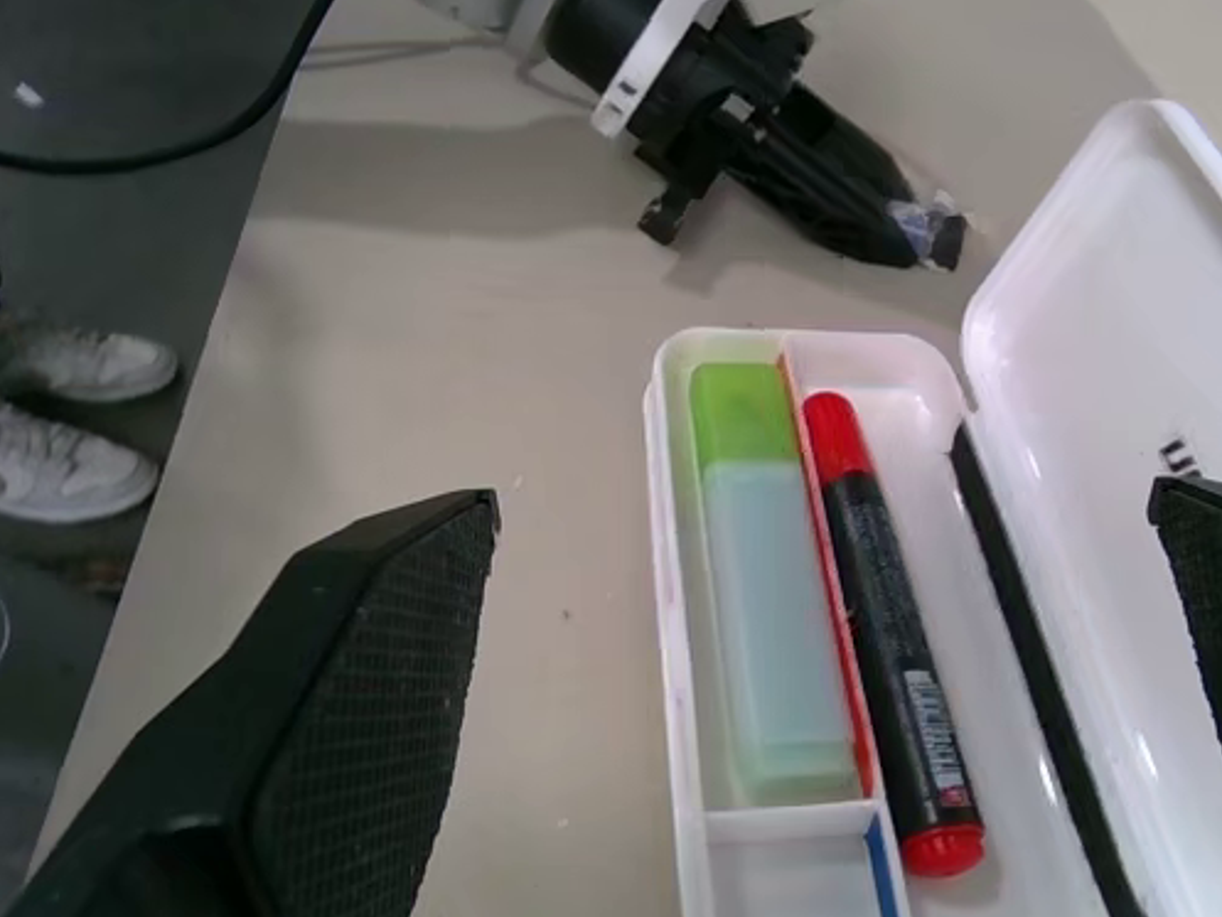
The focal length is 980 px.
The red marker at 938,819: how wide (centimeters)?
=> approximately 1.6 cm
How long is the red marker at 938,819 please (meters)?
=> approximately 0.124 m
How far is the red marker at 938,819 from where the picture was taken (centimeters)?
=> approximately 19.3 cm
